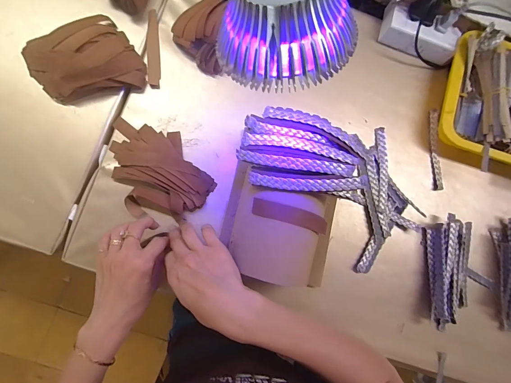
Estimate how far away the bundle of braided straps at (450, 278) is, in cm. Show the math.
Edges: (448, 213), (447, 323)
Real size ≈ 17.0 cm
Size in pixels = √((448 − 447)² + (323 − 213)²) = 110 px
Focal length ≈ 290 px
Distance = focal length × real size / size in pixels = 290 × 17.0 / 110 = 44.8 cm
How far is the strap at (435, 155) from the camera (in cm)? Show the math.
Edges: (432, 109), (438, 191)
Real size ≈ 13.5 cm
Size in pixels = √((438 − 432)² + (191 − 109)²) = 82 px
Distance = focal length × real size / size in pixels = 290 × 13.5 / 82 = 47.7 cm
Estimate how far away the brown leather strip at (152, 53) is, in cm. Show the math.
Edges: (151, 9), (154, 88)
Real size ≈ 12.2 cm
Size in pixels = √((154 − 151)² + (88 − 9)²) = 79 px
Distance = focal length × real size / size in pixels = 290 × 12.2 / 79 = 44.8 cm
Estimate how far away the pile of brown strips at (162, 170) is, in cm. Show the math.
Edges: (113, 178), (213, 178)
Real size ≈ 14.4 cm
Size in pixels = 213 − 113 = 100 px
Distance = focal length × real size / size in pixels = 290 × 14.4 / 100 = 41.8 cm
